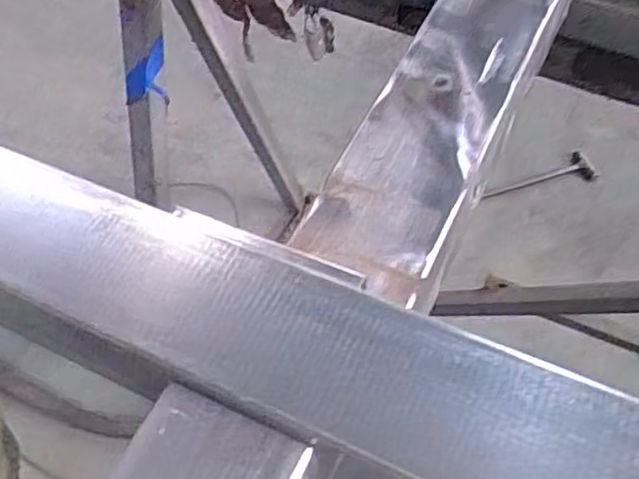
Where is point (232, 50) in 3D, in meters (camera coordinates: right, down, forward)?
(-0.100, -0.217, 0.781)

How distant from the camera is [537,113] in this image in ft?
4.04

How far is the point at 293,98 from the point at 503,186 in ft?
1.75

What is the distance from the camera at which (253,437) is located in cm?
15.9

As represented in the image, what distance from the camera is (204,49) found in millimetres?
800

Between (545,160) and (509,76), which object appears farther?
(545,160)

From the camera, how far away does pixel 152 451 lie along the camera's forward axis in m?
0.16

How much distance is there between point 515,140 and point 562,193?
130 mm

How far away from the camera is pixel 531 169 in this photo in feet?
4.26

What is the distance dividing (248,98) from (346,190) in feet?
2.17

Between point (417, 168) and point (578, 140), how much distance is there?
45.27 inches

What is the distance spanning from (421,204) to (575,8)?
226mm

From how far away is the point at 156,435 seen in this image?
0.531 ft

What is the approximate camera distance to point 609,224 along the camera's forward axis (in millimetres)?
1224

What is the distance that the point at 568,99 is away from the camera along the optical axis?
1228 millimetres

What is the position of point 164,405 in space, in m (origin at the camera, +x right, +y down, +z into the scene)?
(-0.038, 0.041, 0.166)

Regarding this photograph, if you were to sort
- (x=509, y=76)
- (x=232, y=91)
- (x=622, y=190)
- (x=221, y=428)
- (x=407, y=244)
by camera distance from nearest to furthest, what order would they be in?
(x=221, y=428) → (x=407, y=244) → (x=509, y=76) → (x=232, y=91) → (x=622, y=190)

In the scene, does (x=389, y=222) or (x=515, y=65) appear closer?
(x=389, y=222)

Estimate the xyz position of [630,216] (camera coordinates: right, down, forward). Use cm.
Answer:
(55.4, -4.0, 121.3)

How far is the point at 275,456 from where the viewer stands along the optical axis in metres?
0.16

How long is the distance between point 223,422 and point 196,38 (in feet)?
2.25

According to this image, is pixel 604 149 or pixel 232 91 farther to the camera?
pixel 604 149

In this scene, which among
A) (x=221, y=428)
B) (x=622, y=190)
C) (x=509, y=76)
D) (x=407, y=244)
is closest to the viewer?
(x=221, y=428)
